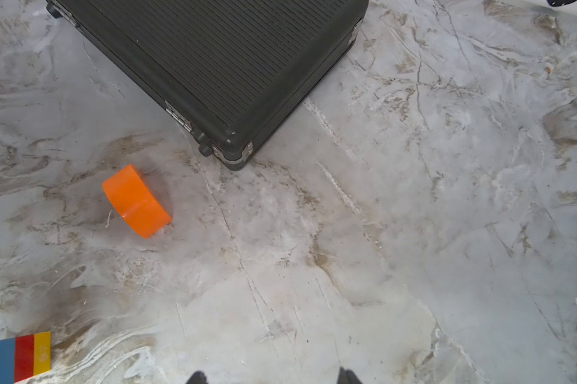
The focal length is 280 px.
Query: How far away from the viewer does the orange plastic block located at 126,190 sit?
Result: approximately 10 inches
